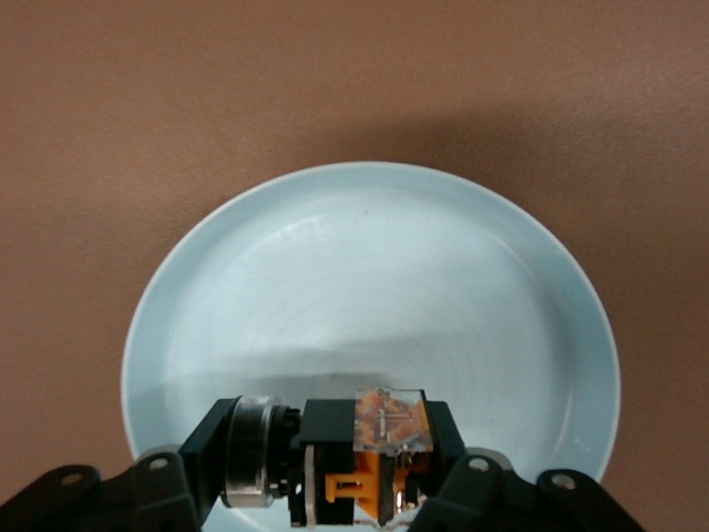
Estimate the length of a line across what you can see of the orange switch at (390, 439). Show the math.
Physical span ≈ 4.1 cm
Edge pixels: (363, 510), (409, 390)
Apparent span = √((409 − 363)² + (510 − 390)²) = 129 px
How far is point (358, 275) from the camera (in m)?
0.16
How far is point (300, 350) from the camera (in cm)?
17.2
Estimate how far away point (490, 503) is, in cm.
9.4
